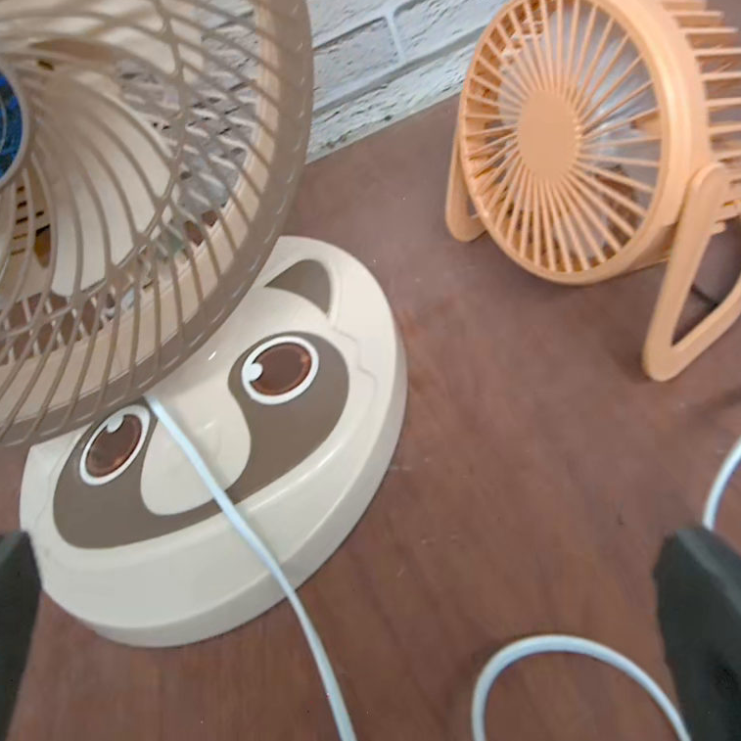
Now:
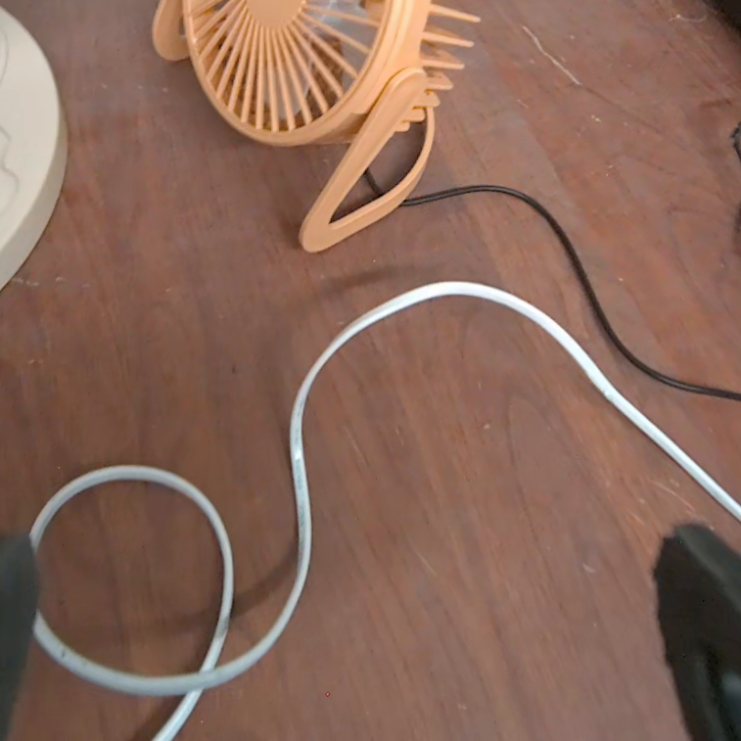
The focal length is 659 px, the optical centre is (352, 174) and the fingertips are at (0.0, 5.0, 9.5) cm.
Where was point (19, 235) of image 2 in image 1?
[386, 425]
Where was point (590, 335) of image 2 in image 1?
out of view
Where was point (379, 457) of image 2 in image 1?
out of view
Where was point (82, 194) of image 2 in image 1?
[426, 378]
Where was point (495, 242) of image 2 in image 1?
out of view
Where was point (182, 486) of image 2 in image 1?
[604, 653]
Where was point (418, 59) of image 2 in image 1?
[712, 154]
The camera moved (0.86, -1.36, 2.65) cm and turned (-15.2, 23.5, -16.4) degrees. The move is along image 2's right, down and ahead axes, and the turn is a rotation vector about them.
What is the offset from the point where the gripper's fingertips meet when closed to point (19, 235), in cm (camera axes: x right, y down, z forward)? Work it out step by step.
Match in image 1: (386, 425)
Lens distortion: small, but non-square pixels can throw off triangulation
Depth by eye: about 26.6 cm
Right of the camera: about -13.5 cm
Down from the camera: about 2.3 cm
From the fingertips = (right, down, depth) - fingertips = (-13.5, 2.3, 26.6) - (0.0, 5.0, 9.5) = (-13.5, -2.7, 17.1) cm
If I closed now, would that point be between the fingertips? no
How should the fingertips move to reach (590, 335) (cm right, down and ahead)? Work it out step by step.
Match in image 1: out of view, so can't triangulate
Depth by eye: about 29.5 cm
Right of the camera: about 10.6 cm
Down from the camera: about 6.7 cm
From the fingertips = (right, down, depth) - fingertips = (10.6, 6.7, 29.5) - (0.0, 5.0, 9.5) = (10.6, 1.7, 20.0) cm
If I closed now, would that point be between the fingertips? no
